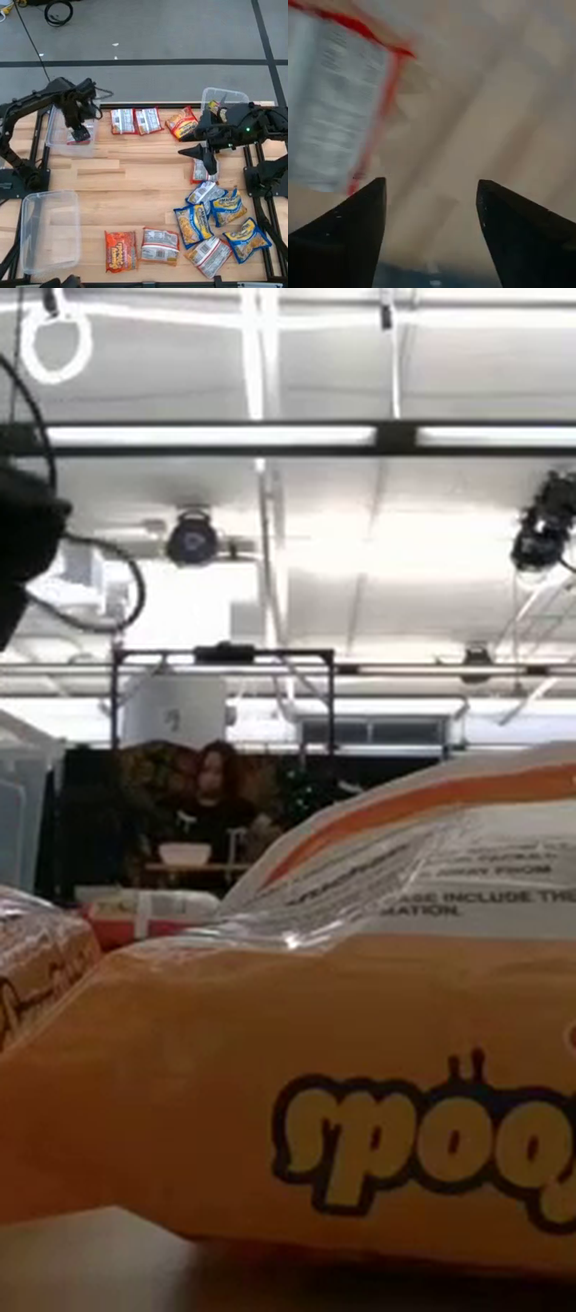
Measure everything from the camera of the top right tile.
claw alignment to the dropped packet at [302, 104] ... left by 0.096 metres, then up by 0.017 metres
